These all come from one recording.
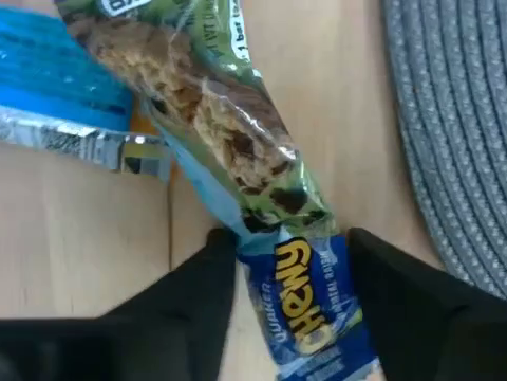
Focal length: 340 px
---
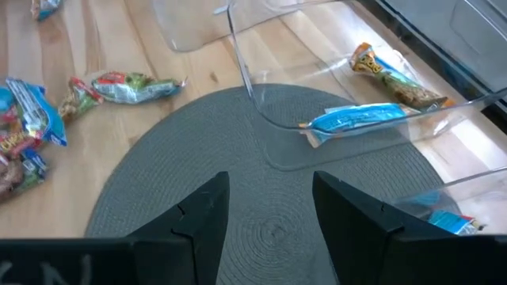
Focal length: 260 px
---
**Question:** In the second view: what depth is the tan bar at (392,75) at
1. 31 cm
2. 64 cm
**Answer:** 1

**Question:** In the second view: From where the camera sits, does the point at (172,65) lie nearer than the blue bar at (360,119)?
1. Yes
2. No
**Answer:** 2

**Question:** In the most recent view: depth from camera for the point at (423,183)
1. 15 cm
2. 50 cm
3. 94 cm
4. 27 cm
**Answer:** 4

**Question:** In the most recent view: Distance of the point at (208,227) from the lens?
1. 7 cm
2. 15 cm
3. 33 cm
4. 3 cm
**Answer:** 1

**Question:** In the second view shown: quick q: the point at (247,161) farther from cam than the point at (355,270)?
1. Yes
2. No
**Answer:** 1

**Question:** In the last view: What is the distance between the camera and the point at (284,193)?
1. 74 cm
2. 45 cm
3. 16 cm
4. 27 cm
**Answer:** 4

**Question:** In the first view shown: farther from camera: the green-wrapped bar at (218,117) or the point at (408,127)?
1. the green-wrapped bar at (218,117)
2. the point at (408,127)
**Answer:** 2

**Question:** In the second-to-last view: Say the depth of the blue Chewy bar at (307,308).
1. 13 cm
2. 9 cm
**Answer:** 2

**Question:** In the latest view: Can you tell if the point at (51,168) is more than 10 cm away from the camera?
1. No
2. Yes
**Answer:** 2

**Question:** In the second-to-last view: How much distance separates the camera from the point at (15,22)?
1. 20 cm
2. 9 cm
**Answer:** 2

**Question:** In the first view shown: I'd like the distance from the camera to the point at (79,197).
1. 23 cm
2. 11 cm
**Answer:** 2

